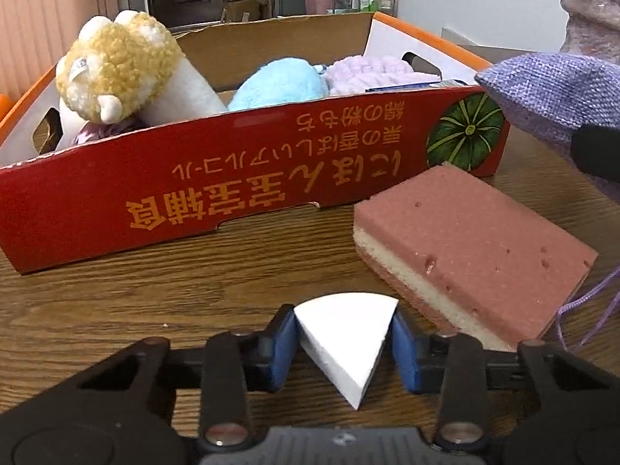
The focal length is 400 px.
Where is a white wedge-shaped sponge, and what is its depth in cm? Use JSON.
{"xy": [349, 340], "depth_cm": 13.4}
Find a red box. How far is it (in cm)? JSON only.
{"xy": [220, 187], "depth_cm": 19.6}
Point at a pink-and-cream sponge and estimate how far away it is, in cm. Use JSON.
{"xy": [473, 257], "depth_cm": 16.1}
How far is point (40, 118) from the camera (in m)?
0.227
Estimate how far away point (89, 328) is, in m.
0.159
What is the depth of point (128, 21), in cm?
20.4
